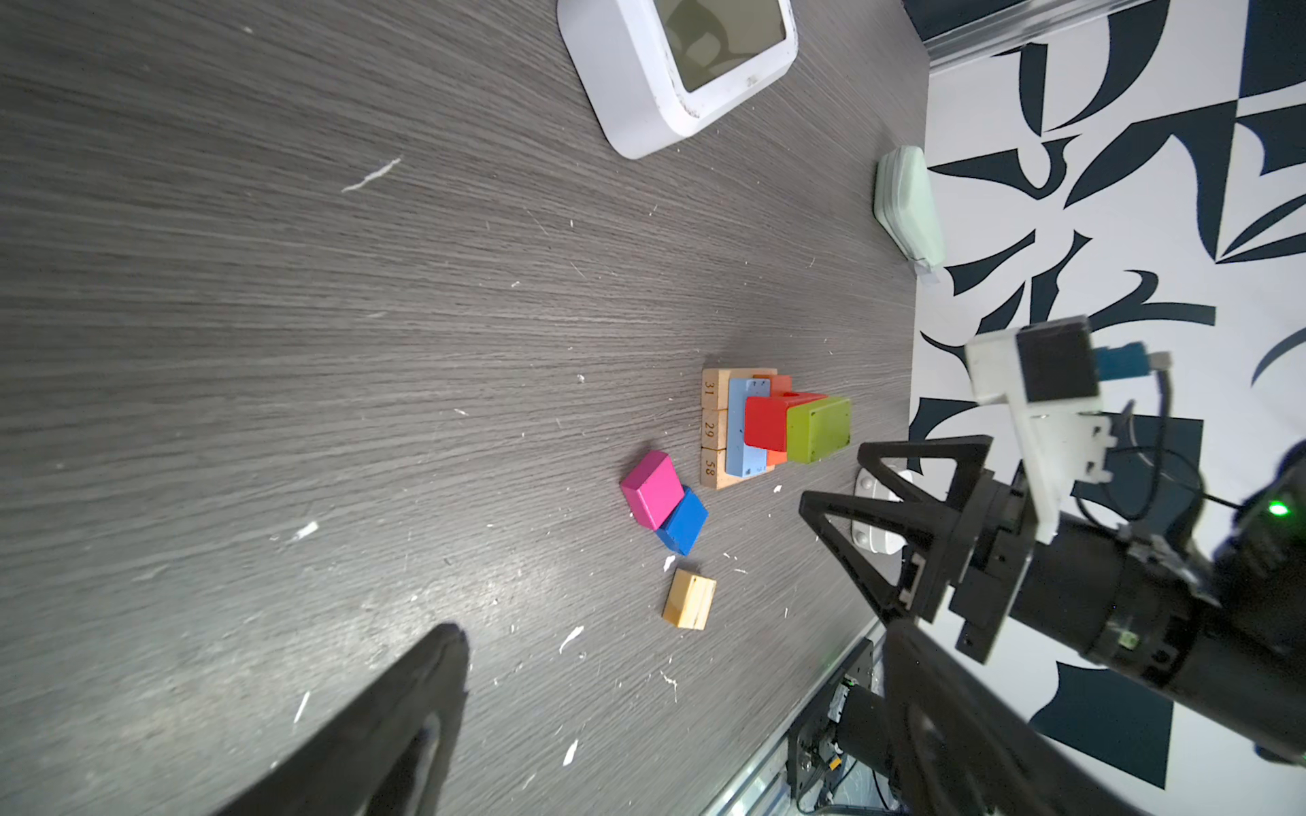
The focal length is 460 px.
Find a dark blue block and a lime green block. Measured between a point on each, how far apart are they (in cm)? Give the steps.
Dark blue block: pixel (686, 519), depth ≈ 27.9 cm
Lime green block: pixel (818, 429), depth ≈ 27.3 cm
Offset in the image plane ≈ 9.4 cm
Depth offset = 27.9 − 27.3 = 0.6 cm
Distance = √(offset in the image plane² + depth offset²) = √(9.4² + 0.6²) = 9.4 cm
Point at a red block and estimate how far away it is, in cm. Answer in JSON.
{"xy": [764, 409], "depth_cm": 28.8}
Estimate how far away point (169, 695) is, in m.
0.132
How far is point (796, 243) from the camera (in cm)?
39.3
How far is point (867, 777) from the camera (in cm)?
53.5
